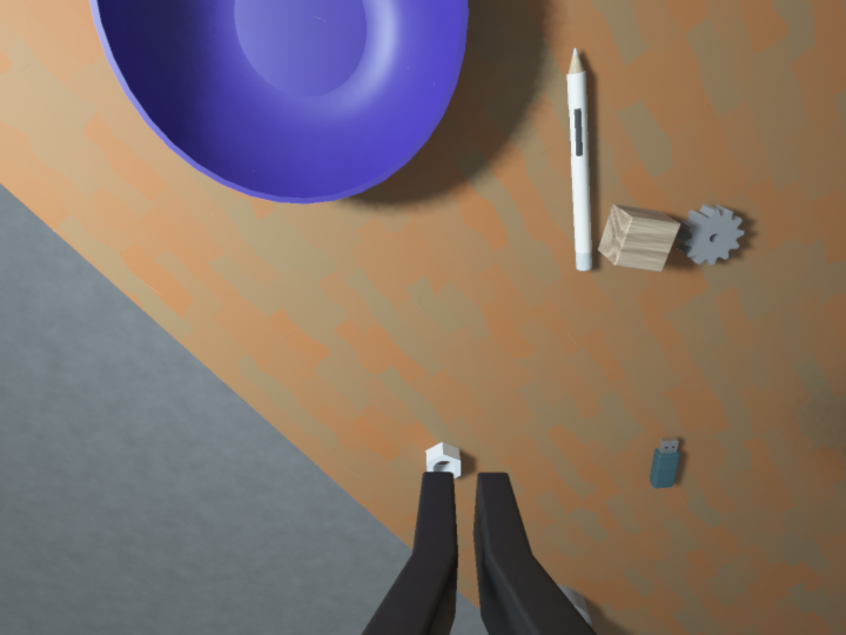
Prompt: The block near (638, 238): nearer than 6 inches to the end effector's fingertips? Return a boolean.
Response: False

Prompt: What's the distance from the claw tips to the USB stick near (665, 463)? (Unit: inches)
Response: 12.4 inches

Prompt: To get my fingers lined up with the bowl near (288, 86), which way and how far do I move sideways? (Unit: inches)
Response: Left by 3.4 inches

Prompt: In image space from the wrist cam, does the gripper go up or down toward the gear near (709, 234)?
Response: Up

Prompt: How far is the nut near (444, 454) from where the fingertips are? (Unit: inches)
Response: 9.6 inches

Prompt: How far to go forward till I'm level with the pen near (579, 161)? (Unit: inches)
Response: 7.7 inches

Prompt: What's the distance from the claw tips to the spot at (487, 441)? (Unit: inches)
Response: 10.2 inches

